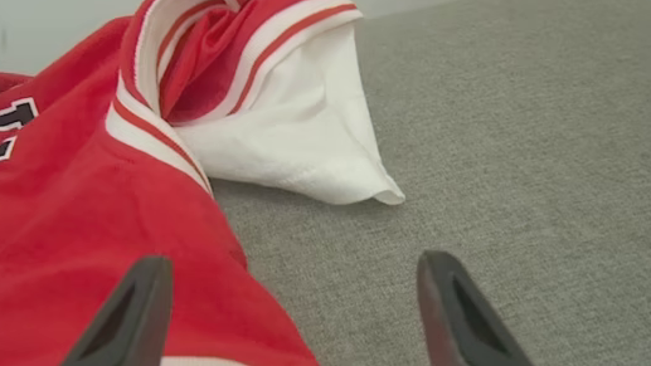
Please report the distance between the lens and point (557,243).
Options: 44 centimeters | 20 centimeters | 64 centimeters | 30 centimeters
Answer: 20 centimeters
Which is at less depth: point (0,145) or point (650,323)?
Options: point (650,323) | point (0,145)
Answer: point (650,323)
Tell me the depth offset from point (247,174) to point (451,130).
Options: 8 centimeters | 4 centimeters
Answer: 4 centimeters
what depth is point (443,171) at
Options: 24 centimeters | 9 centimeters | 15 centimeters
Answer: 24 centimeters
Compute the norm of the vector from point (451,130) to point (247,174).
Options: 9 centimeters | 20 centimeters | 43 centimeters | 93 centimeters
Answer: 9 centimeters
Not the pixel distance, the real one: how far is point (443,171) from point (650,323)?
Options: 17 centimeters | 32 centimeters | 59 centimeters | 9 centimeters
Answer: 9 centimeters
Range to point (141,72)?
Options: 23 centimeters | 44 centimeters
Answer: 23 centimeters
